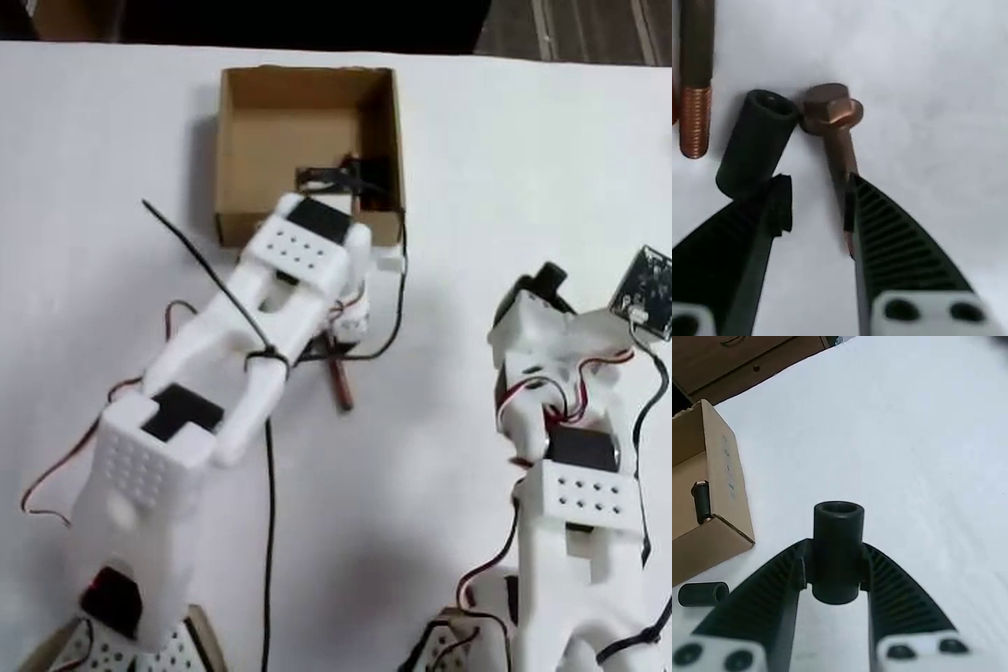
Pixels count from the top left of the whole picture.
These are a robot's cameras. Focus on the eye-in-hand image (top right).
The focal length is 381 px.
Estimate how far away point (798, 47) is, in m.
0.126
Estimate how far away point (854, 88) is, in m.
0.132
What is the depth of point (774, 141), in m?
0.124
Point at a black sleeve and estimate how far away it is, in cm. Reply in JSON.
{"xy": [757, 141], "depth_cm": 12.5}
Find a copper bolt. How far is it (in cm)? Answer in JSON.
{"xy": [831, 112], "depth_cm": 12.7}
